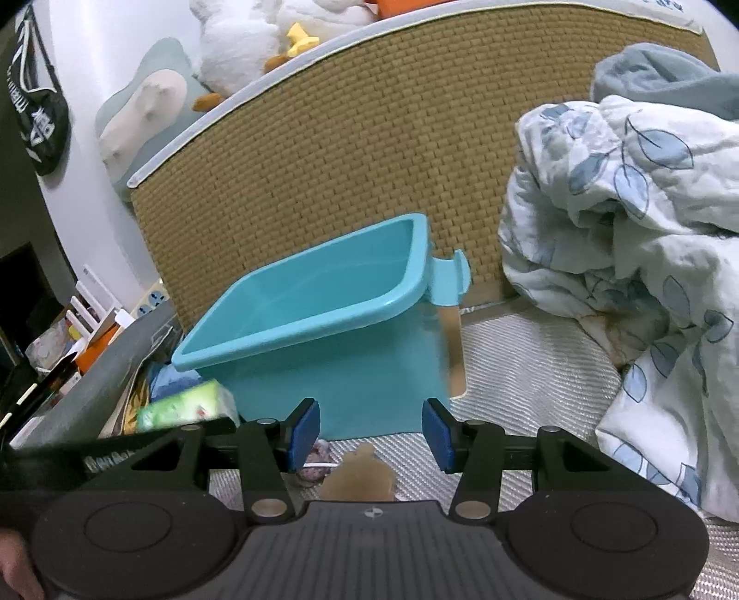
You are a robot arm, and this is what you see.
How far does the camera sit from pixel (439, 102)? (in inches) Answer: 15.5
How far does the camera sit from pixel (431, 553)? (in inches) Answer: 1.8
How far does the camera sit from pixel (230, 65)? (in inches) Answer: 17.5
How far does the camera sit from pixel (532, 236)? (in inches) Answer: 13.0
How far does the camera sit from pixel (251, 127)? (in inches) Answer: 17.6
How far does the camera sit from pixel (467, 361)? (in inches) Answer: 14.8
